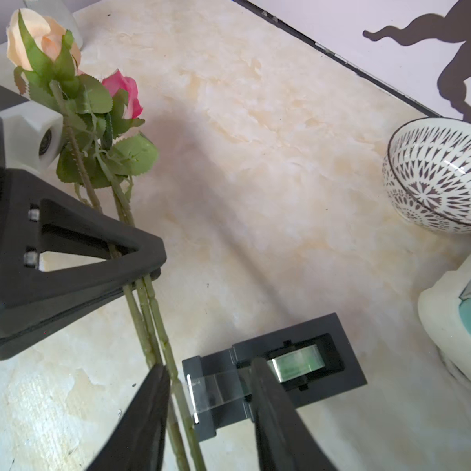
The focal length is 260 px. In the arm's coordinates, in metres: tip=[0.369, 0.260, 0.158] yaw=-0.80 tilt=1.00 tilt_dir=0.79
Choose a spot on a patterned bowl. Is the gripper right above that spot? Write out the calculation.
Patterned bowl: pixel (458, 179)
Where the gripper would land: (213, 386)
Gap right in the image ≈ 0.252 m
Gap up in the image ≈ 0.175 m
Image right, in the arm's axes = (cos(yaw), sin(yaw)) = (cos(-0.80), sin(-0.80)) = (0.697, -0.717)
Image up, in the arm's axes = (-sin(yaw), cos(yaw)) = (0.717, 0.697)
Move = gap right × image right + gap up × image up = 0.252 × (0.697, -0.717) + 0.175 × (0.717, 0.697) = (0.301, -0.059) m
Goal = tip + move = (0.369, 0.260) + (0.301, -0.059) = (0.670, 0.201) m
Distance to move = √(0.301² + (-0.059)²) = 0.307 m
Lined up (within 0.02 m)? 0.307 ≥ 0.02, so no
